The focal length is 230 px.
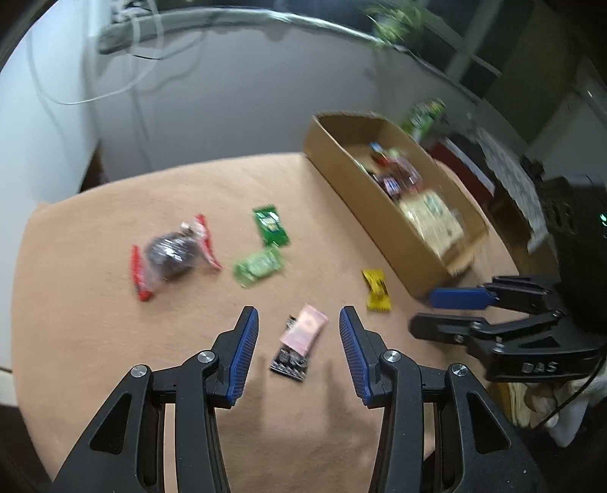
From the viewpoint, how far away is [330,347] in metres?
0.187

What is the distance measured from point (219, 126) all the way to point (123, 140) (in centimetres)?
29.9

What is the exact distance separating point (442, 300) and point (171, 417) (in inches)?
9.60

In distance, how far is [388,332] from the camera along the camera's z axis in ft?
0.678

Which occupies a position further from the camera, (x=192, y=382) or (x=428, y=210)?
(x=428, y=210)

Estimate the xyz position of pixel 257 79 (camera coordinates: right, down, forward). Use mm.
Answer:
(-114, -468, 502)

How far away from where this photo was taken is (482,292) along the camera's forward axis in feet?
0.472

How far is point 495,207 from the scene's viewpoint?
1123mm

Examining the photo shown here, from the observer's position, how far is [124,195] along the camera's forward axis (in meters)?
0.209

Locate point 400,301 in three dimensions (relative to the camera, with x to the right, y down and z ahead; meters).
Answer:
(0.108, 0.053, 0.229)

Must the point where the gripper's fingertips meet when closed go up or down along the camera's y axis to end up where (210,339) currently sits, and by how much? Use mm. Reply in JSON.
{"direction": "down", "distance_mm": 35}

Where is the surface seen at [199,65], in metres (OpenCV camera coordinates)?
(-0.249, -0.465, 0.402)

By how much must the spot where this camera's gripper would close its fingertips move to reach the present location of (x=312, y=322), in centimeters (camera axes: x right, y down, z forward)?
(1.1, 2.5, 6.0)

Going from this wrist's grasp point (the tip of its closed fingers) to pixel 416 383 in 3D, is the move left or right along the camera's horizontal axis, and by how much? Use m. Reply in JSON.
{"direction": "right", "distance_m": 0.037}

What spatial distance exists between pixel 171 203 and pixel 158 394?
0.209 metres

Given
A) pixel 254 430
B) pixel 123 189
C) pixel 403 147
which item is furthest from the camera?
pixel 403 147

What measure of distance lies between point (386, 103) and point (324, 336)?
86.0cm

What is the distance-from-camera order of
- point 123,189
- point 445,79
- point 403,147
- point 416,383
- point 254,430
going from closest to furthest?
point 416,383 → point 254,430 → point 123,189 → point 403,147 → point 445,79

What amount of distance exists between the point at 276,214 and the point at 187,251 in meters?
0.102

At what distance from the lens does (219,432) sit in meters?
0.128

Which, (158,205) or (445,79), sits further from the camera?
(445,79)

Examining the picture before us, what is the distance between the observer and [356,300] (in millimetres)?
217

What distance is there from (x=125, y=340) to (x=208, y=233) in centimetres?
12.8

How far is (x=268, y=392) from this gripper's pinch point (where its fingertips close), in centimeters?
8.2

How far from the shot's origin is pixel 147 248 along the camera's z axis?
0.548ft

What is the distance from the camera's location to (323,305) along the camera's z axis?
20.7 cm

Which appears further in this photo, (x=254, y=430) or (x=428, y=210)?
(x=428, y=210)
